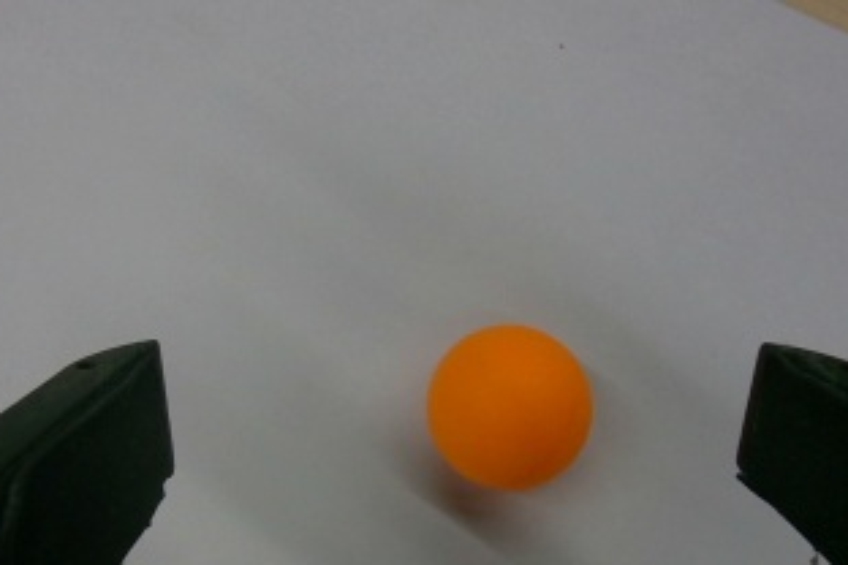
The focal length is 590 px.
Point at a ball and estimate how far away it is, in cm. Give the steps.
Position in the image: (512, 406)
Edge pixels: (471, 332), (540, 486)
Size in the image = √((540 − 471)² + (486 − 332)²) = 169 px
Actual size ≈ 3.9 cm
Depth = focal length × actual size ÷ size in the image = 590 × 3.9 ÷ 169 = 13.6 cm
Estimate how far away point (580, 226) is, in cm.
18.6
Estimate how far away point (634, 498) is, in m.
0.156
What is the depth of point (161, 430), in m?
0.084
